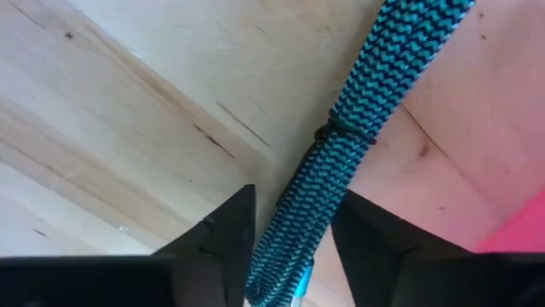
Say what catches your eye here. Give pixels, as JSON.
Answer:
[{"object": "braided cable", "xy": [341, 146]}]

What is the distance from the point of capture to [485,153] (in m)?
0.097

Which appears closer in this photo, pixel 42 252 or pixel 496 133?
pixel 496 133

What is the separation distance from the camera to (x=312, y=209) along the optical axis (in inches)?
3.52

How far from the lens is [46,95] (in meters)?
0.097

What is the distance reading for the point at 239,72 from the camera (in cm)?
9.0

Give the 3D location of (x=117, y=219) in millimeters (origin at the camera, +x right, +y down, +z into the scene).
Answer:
(-66, 29, 119)

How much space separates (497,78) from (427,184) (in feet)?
0.134

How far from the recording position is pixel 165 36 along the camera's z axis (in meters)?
0.086

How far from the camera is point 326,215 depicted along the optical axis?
0.090 meters

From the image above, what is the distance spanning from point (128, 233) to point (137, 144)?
0.045 metres

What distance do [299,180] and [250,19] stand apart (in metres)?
0.052

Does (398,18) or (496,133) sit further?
(496,133)

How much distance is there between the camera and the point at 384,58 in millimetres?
72

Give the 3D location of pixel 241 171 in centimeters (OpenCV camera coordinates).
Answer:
(-1.1, 0.8, 10.6)

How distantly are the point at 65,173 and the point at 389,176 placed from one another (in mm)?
127

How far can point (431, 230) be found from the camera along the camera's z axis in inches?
4.41

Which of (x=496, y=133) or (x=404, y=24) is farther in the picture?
(x=496, y=133)
